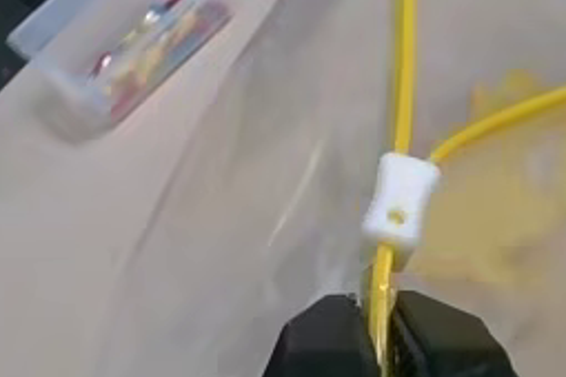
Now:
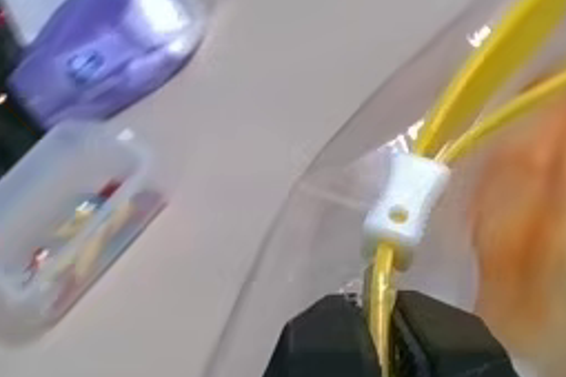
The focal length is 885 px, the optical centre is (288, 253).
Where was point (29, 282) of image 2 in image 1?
[89, 84]
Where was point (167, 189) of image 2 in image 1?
[234, 3]
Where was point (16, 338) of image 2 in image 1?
[76, 139]
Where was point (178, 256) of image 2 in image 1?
[235, 68]
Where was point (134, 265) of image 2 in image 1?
[192, 75]
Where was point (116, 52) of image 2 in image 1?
out of view
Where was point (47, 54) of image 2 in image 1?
out of view
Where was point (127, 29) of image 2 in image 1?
out of view
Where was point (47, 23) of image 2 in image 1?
out of view
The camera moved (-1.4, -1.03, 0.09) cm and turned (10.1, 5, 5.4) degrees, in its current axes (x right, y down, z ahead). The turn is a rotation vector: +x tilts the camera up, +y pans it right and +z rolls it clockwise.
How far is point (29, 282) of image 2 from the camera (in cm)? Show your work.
Same point in image 1: (89, 84)
Lens distortion: small
Corrected for the turn = (89, 84) rotated by (-10.1, -5, -5.4) degrees = (2, 263)
Parallax in x = 2 - 29 = -27 px
Pixels from centre = 2 - 288 = -286 px
Depth = (focal length · move right - pixels from centre · move ahead) / parallax = (885 · (-1.4) - (-286) · 0.09) / (-27) = (-1239 - (-25.74)) / (-27) = -1213.26 / (-27) = 44.9 cm
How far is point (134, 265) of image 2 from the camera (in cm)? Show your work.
Same point in image 1: (192, 75)
Lens distortion: small
Corrected for the turn = (192, 75) rotated by (-10.1, -5, -5.4) degrees = (106, 245)
Parallax in x = 106 - 134 = -28 px
Pixels from centre = 106 - 288 = -182 px
Depth = (focal length · move right - pixels from centre · move ahead) / parallax = (885 · (-1.4) - (-182) · 0.09) / (-28) = (-1239 - (-16.38)) / (-28) = -1222.62 / (-28) = 43.7 cm
